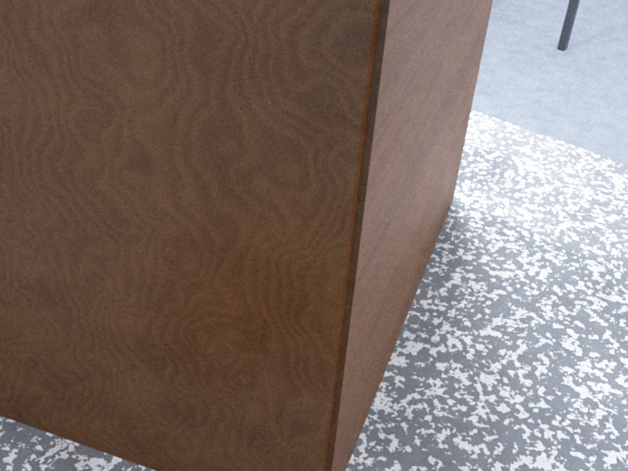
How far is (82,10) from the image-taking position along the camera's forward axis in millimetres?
291

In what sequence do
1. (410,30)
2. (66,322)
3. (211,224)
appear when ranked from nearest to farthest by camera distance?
(410,30), (211,224), (66,322)

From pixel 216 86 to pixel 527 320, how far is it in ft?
1.167

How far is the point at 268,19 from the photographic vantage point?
26.7 cm

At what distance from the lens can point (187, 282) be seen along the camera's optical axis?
34.8cm

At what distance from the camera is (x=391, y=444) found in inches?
18.17

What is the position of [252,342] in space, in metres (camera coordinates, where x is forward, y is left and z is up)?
(0.354, 0.028, -0.049)

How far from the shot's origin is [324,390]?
35.5 centimetres

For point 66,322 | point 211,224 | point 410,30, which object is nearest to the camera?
point 410,30

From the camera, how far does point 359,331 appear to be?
368 mm

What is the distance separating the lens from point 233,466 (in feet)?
1.340

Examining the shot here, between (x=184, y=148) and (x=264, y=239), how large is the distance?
0.049 m

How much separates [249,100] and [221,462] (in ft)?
0.694

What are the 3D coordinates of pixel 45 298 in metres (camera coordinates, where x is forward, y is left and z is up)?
(0.388, 0.135, -0.032)

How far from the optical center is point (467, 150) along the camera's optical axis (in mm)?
776

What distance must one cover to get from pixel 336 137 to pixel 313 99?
0.016 metres

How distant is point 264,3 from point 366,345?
0.648ft

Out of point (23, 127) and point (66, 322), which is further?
point (66, 322)

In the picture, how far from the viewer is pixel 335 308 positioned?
0.326m

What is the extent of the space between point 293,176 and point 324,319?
0.227 feet

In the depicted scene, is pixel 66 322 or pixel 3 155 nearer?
pixel 3 155

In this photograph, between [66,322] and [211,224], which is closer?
[211,224]

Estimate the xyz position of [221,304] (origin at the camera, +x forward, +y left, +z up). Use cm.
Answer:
(34.8, 4.1, -3.1)
